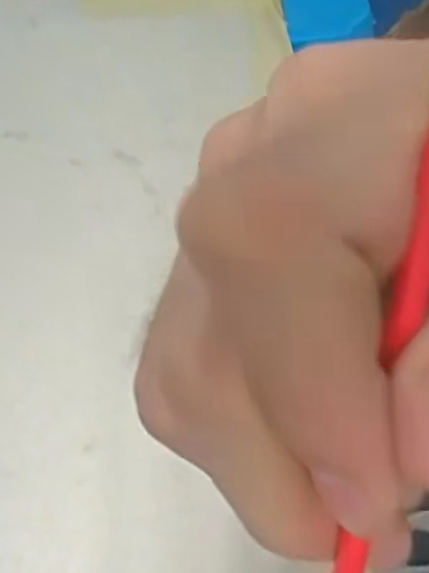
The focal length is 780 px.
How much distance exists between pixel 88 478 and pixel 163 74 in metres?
0.209

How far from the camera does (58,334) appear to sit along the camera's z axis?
0.329 m

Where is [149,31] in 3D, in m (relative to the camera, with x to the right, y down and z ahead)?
(-0.034, -0.139, 0.422)

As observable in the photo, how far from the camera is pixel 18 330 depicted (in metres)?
0.332

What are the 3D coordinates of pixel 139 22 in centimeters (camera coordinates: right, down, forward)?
(-4.1, -14.5, 42.8)

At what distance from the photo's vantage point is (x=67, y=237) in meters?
0.360

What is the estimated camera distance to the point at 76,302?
0.338 m

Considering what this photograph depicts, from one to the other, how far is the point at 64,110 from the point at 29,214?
6.5 centimetres

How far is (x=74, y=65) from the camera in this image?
0.418 metres

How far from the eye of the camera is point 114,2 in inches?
17.23

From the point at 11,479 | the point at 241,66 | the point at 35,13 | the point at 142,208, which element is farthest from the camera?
the point at 35,13

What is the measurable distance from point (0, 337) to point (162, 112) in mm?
136

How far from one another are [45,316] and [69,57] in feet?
0.522

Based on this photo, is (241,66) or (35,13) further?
(35,13)

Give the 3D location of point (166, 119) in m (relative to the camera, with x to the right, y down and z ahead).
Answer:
(-0.023, -0.083, 0.385)

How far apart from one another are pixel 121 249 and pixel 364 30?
1.875ft

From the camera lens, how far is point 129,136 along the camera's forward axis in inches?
15.08

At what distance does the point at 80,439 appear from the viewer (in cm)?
30.3

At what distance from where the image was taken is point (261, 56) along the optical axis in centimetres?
40.5

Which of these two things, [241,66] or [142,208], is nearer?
[142,208]

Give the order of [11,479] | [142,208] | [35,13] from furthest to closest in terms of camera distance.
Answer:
1. [35,13]
2. [142,208]
3. [11,479]
